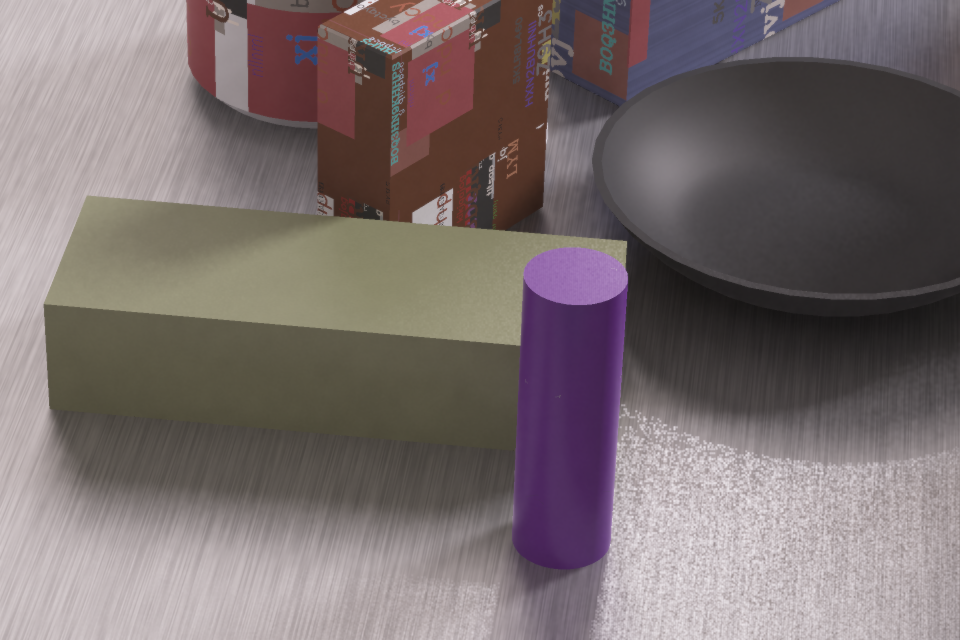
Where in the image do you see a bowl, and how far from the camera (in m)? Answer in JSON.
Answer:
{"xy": [793, 183], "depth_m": 1.025}

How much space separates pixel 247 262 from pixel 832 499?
178 millimetres

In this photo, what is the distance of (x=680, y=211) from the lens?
100.6 cm

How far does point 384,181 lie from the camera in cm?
94.6

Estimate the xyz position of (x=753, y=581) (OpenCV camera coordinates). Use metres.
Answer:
(0.073, 0.070, 0.865)

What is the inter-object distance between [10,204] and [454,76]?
0.155 metres

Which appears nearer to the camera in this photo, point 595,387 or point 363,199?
point 595,387

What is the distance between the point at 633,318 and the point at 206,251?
0.132 meters

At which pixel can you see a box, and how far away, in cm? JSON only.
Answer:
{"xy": [434, 111], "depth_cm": 94.8}

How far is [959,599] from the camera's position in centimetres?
86.2

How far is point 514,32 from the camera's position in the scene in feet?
3.164

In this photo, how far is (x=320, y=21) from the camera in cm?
102.3

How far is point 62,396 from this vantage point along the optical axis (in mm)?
917

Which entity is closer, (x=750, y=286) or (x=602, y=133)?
(x=750, y=286)

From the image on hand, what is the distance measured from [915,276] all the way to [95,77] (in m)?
0.283

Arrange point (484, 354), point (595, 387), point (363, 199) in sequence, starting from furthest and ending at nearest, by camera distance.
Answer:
point (363, 199) → point (484, 354) → point (595, 387)

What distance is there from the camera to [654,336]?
3.147 ft

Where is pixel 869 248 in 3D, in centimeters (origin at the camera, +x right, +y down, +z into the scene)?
(11.9, -2.2, 99.5)

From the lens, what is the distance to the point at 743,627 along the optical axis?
0.849 m
